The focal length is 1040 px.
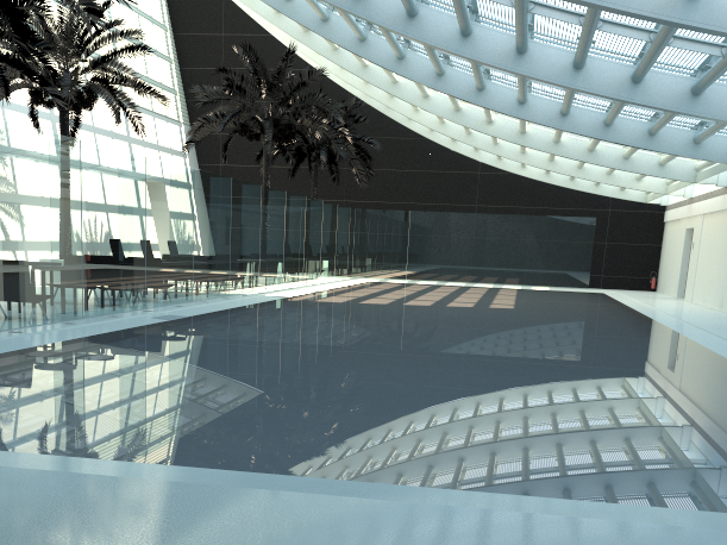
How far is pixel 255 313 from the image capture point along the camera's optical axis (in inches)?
791

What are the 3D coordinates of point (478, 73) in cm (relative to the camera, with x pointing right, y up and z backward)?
(227, 383, -2245)

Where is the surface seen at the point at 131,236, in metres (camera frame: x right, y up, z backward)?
(-4.02, 0.62, -18.45)

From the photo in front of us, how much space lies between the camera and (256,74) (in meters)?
31.9

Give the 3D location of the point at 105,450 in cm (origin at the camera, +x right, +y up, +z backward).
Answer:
(-167, -111, -657)

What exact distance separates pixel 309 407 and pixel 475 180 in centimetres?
3522

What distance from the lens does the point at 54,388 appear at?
30.1ft

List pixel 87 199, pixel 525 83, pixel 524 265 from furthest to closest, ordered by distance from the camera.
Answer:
pixel 524 265 → pixel 525 83 → pixel 87 199

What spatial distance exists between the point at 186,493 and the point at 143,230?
46.4 feet

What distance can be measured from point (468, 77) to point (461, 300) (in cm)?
651

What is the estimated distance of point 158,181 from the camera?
19.8m

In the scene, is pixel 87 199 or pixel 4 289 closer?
pixel 4 289

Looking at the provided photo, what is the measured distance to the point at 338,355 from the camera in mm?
13199

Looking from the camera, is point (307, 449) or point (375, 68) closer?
point (307, 449)

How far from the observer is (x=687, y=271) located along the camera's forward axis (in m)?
36.5

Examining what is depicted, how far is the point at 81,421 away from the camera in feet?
24.8

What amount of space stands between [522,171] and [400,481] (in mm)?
37304

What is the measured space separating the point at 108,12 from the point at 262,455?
1329 inches

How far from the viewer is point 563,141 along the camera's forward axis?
99.8 ft

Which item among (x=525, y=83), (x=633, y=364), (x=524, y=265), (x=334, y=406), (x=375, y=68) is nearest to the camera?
(x=334, y=406)

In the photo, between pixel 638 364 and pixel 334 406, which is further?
pixel 638 364

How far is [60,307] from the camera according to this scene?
15541 millimetres

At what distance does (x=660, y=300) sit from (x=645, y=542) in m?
30.2
